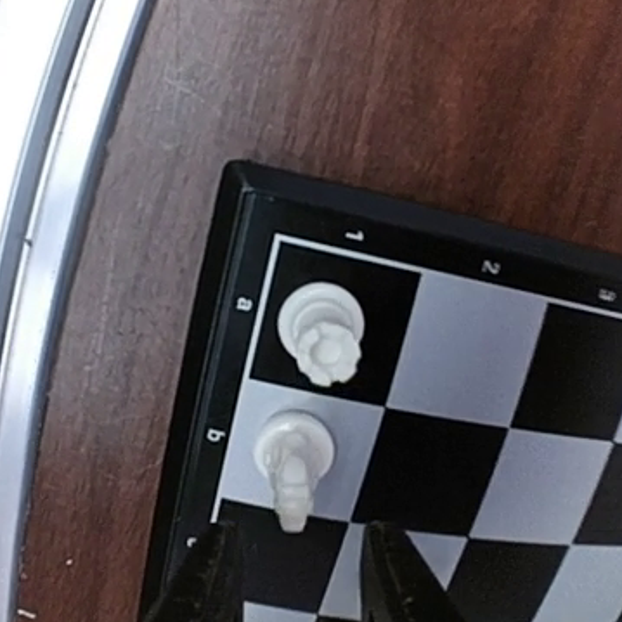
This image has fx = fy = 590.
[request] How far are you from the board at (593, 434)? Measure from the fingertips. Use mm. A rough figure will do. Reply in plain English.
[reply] The straight-line distance between the gripper tips and the board at (593, 434) is 83 millimetres.
